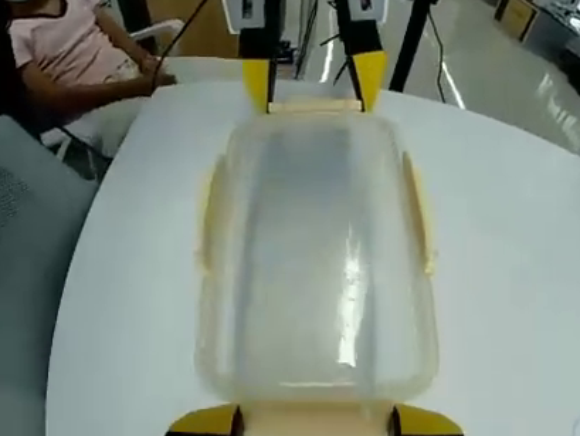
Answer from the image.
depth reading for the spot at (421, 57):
79.3 in
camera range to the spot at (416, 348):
7.8 in
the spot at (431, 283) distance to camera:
9.7 in
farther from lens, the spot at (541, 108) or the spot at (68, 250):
The spot at (541, 108)
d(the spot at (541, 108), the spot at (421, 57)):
49.1 in
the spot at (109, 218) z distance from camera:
11.2 in
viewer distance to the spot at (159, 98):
15.5 in
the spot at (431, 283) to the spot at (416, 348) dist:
2.8 in
